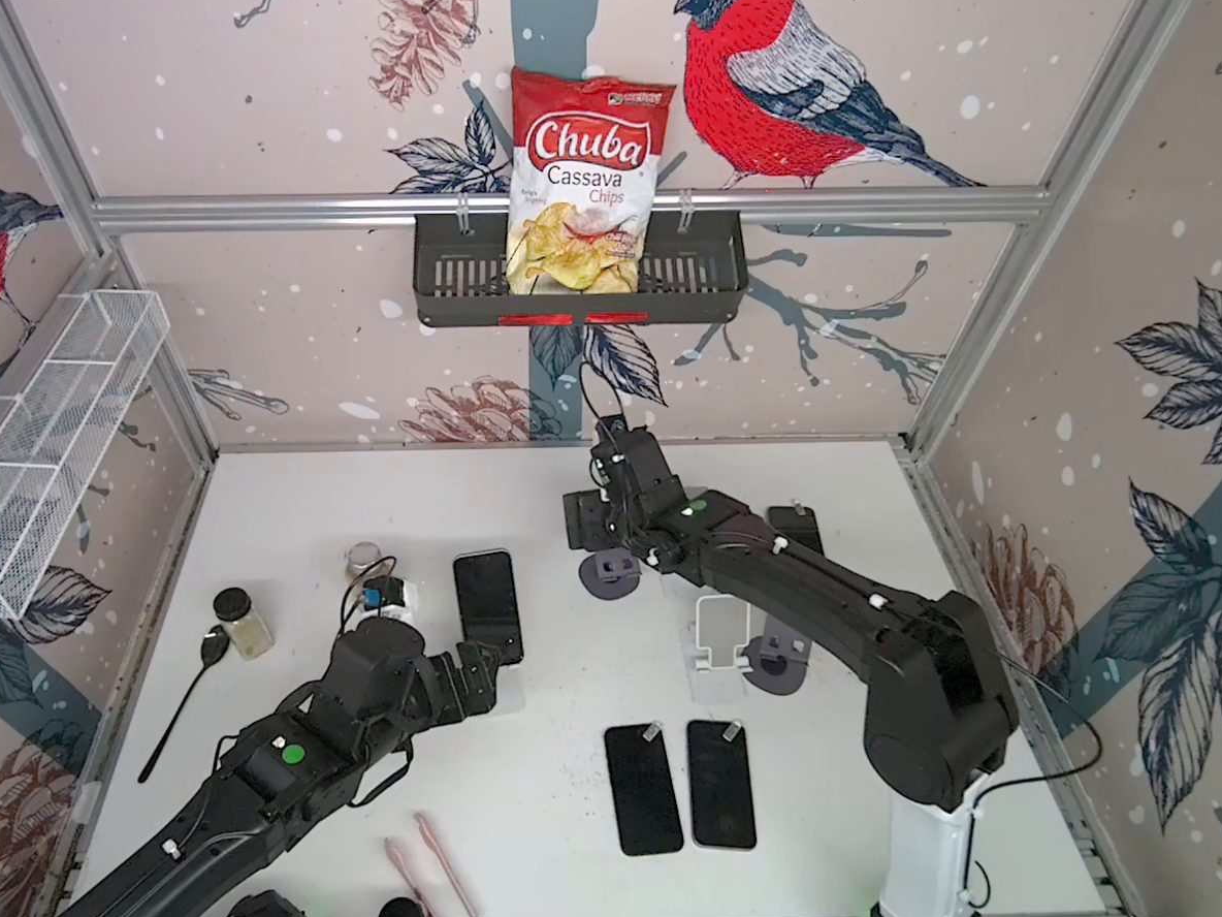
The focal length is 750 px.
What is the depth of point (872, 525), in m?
1.125
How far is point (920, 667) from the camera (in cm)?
49.9
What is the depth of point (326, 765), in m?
0.543
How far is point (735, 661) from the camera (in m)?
0.924
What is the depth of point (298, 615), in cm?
103.4
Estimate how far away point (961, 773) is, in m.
0.516
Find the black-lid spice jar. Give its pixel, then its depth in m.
(249, 634), 0.943 m
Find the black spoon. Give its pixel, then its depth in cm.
(215, 642), 99.4 cm
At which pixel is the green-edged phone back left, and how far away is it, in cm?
(487, 594), 89.9 cm
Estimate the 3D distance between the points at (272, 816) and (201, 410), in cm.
87.7
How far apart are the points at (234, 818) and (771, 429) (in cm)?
104.0
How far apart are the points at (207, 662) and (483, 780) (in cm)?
39.8
